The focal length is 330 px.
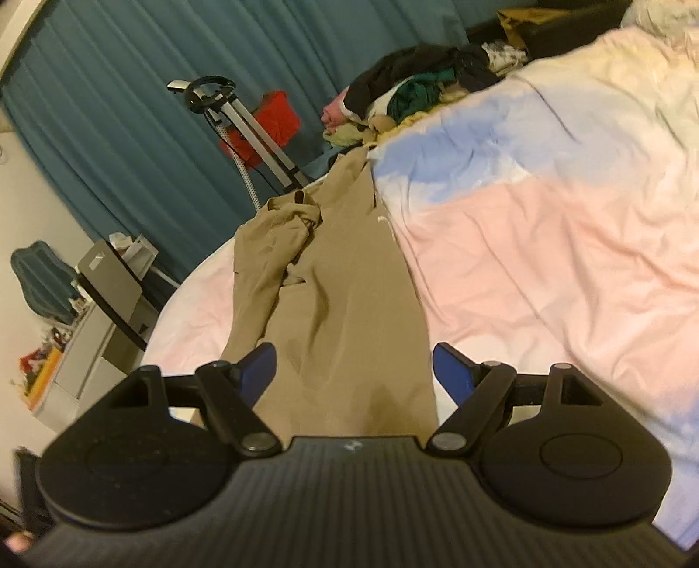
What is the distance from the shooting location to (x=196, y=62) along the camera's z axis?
1145mm

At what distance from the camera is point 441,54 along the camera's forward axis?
37.11 inches

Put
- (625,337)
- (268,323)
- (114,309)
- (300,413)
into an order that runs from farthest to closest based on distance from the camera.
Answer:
(114,309) → (268,323) → (300,413) → (625,337)

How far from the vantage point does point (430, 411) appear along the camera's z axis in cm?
20.4

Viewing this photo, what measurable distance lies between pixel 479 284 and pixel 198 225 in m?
1.656

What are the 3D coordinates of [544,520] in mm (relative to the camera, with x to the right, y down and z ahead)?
(28, 37, 32)

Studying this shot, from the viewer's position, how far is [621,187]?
225 millimetres

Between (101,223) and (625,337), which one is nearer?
(625,337)

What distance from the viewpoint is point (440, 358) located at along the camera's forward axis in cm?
12.8

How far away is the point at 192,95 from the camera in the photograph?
0.843 meters

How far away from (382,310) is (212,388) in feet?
0.720

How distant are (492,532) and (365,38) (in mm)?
1605

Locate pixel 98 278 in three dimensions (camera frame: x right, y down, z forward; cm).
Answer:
(-103.2, 0.8, 100.1)

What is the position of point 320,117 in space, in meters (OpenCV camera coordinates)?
(-0.165, -0.739, 1.377)

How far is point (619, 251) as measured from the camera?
0.194 m

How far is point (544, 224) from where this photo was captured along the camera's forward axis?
259 millimetres

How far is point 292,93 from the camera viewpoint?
130.8 cm

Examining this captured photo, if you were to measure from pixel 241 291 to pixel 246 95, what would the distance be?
120.6 cm

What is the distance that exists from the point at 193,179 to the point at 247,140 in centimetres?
64.0

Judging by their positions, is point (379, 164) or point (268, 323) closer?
point (268, 323)

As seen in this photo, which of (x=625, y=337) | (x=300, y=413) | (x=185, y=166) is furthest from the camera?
(x=185, y=166)

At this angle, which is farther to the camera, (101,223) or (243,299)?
(101,223)

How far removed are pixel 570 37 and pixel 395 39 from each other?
81.1 centimetres
